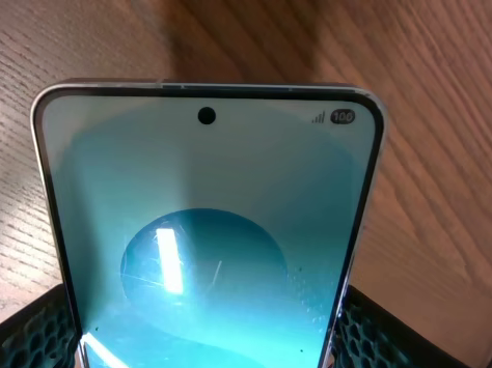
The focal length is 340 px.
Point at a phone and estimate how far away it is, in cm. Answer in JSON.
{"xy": [208, 176], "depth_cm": 7.1}
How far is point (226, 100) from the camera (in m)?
0.06
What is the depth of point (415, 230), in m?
0.27
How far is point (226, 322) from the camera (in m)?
0.09
